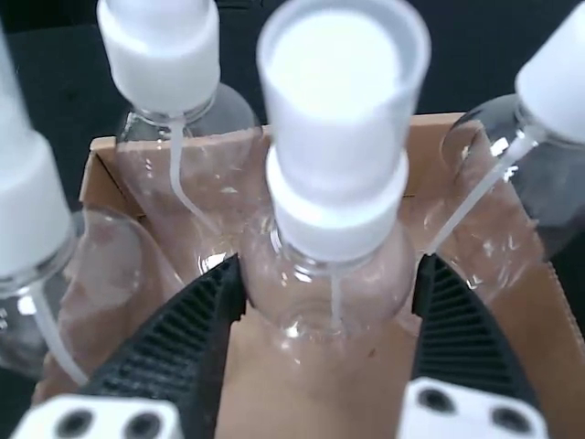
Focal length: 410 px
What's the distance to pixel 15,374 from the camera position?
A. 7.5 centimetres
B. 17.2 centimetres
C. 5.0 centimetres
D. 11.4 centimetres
B.
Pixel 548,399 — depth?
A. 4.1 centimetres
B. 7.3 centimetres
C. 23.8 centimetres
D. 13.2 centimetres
D.
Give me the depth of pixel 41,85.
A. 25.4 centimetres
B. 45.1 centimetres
A.
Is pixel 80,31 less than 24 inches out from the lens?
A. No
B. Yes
B.
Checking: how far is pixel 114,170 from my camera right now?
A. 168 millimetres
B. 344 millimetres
A.
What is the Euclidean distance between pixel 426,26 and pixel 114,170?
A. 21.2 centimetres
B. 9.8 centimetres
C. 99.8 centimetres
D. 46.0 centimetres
A.
